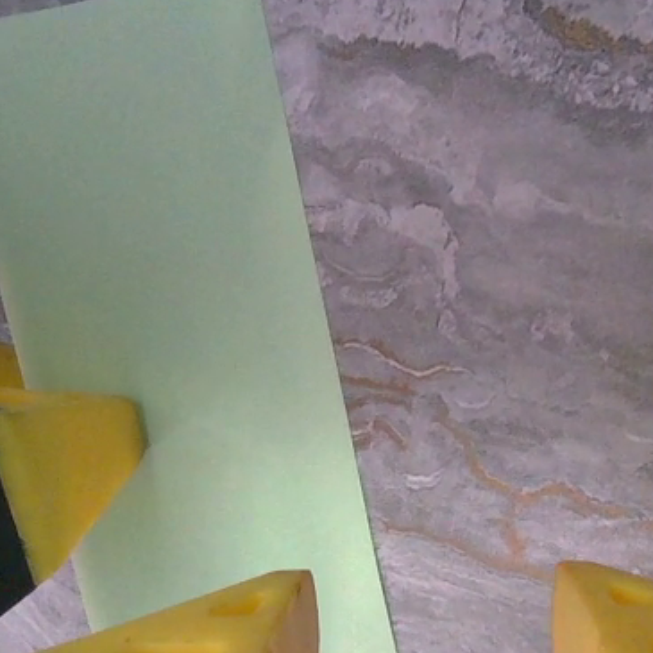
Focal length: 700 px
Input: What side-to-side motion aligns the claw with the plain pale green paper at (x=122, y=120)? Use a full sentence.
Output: The left-right offset of the plain pale green paper at (x=122, y=120) with respect to the end effector is 7.1 centimeters to the left.
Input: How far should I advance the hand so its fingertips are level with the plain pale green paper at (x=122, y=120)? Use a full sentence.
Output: In the pointing direction, the distance still to close between the jaws and the plain pale green paper at (x=122, y=120) is 9.8 centimeters.
